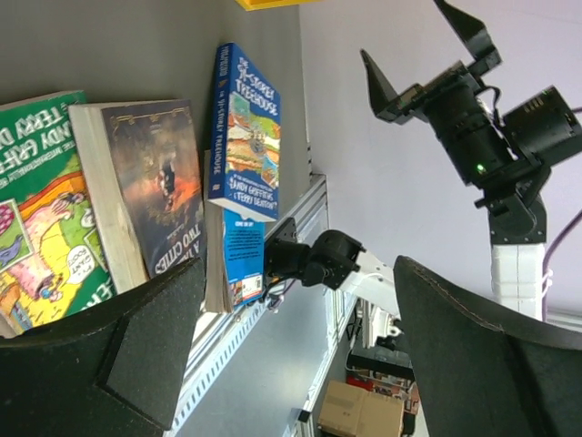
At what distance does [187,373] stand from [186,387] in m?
0.016

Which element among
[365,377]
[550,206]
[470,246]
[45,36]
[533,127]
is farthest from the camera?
[365,377]

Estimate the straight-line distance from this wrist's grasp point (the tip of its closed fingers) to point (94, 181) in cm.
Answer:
19.6

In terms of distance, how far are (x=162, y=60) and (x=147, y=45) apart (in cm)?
2.1

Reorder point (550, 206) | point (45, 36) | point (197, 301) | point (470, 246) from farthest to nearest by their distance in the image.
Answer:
point (470, 246) → point (550, 206) → point (45, 36) → point (197, 301)

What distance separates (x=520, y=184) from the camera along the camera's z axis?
38.4 centimetres

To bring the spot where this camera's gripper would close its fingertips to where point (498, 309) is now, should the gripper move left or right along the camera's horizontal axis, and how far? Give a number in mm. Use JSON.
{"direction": "right", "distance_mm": 50}

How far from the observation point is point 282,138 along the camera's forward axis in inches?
24.83

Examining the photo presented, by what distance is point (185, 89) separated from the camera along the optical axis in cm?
38.8

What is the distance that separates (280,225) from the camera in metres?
0.654

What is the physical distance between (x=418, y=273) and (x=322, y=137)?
724 mm

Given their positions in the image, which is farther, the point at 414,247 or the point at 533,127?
the point at 414,247

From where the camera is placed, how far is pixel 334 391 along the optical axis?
13.543 ft

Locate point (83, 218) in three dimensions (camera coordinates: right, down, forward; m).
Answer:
(-0.163, -0.001, 0.270)

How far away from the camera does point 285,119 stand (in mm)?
635

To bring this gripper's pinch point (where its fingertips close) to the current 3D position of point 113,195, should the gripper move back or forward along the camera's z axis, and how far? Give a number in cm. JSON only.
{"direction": "forward", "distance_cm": 11.5}

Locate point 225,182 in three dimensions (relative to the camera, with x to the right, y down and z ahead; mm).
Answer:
(-77, -40, 390)

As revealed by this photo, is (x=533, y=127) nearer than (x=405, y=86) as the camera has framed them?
Yes

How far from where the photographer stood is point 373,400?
4.013 metres

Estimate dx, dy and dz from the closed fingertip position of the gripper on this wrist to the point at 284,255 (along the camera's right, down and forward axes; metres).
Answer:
(-0.020, 0.041, 0.440)

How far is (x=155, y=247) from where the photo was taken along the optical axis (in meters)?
0.310

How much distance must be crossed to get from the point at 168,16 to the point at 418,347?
1.253ft

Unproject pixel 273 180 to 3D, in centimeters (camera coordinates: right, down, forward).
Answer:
(-3.1, -5.4, 50.1)

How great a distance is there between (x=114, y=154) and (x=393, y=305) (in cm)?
44.4

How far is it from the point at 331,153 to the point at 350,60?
0.667 ft

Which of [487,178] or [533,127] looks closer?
[533,127]

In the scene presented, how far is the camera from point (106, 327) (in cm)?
7.7
